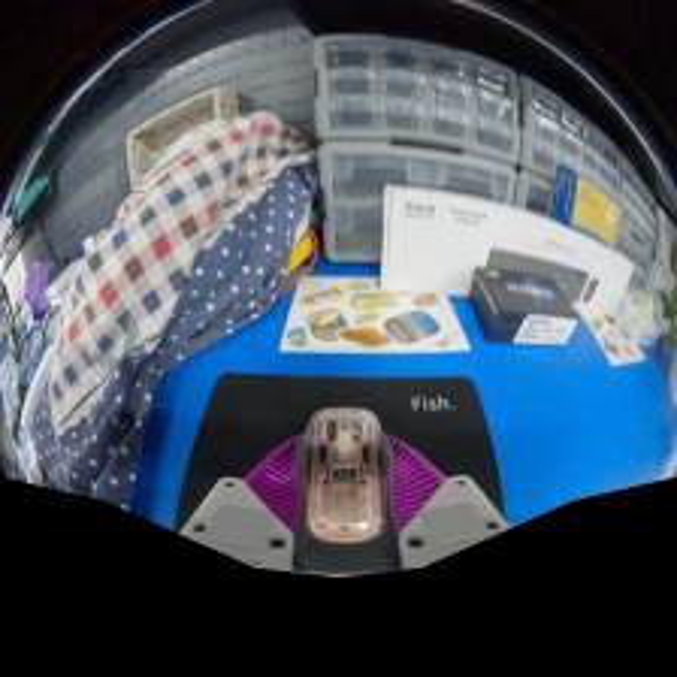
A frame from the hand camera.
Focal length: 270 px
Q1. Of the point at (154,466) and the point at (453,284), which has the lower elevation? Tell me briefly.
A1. It's the point at (154,466).

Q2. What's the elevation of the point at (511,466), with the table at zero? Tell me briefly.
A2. It's 0.000 m up.

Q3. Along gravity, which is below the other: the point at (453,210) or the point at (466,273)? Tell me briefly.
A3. The point at (466,273) is lower.

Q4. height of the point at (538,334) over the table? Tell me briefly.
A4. It's 0.021 m up.

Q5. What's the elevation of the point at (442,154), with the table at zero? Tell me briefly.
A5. Its height is 0.190 m.

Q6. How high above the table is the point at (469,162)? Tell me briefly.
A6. It's 0.186 m up.

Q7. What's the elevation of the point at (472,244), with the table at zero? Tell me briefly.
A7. It's 0.083 m up.

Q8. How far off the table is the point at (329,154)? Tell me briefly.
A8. It's 0.181 m up.

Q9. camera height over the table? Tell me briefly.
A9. The camera is at 0.207 m.

